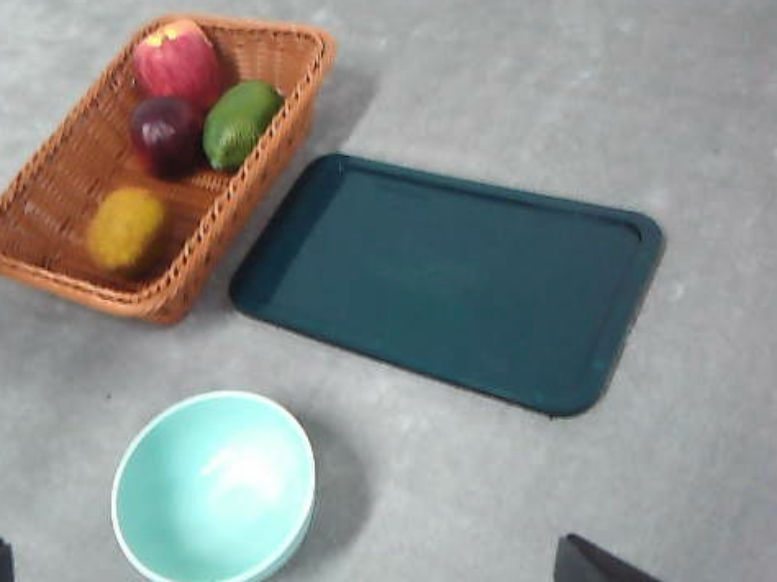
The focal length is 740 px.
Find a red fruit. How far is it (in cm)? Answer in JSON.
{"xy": [174, 61], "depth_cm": 59.6}
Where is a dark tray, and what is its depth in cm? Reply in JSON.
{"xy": [494, 291], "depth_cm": 49.7}
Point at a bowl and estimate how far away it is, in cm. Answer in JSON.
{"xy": [213, 482], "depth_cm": 47.3}
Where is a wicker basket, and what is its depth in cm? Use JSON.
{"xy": [28, 238], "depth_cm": 59.8}
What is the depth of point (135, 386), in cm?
53.5
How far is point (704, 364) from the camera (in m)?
0.439
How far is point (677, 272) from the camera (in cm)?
47.4
